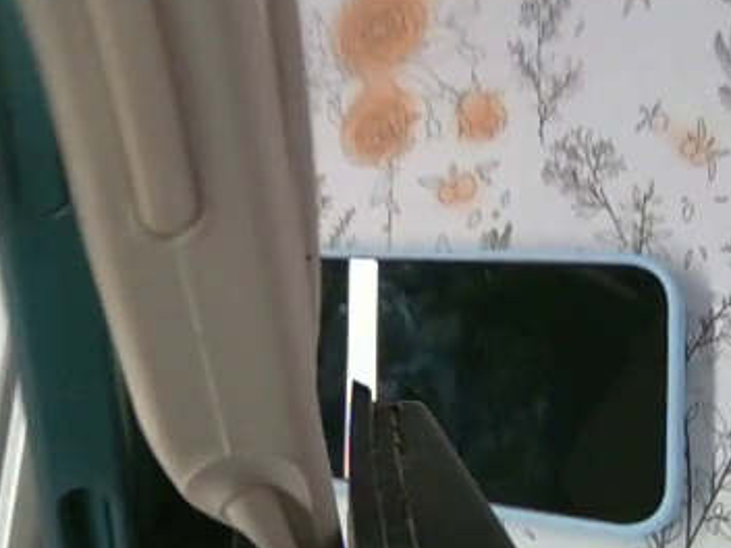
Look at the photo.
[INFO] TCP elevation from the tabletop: 18.0 centimetres
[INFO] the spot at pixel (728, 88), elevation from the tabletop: 0.0 centimetres
